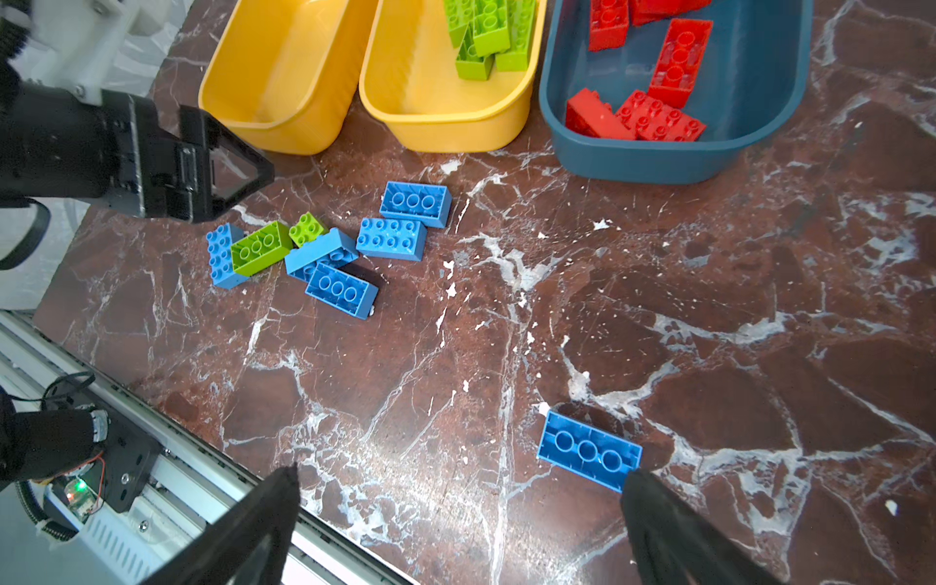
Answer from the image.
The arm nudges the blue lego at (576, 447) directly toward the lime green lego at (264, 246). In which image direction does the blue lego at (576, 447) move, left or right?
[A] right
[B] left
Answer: [B]
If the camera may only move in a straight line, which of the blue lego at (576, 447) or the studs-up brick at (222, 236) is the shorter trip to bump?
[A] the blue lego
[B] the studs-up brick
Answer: [A]
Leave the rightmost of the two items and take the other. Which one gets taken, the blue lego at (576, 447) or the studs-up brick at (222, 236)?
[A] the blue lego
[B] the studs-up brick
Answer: [B]
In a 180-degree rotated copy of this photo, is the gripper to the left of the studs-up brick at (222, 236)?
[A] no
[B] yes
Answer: [B]
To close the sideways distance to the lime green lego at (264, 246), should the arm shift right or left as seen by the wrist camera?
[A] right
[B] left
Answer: [B]
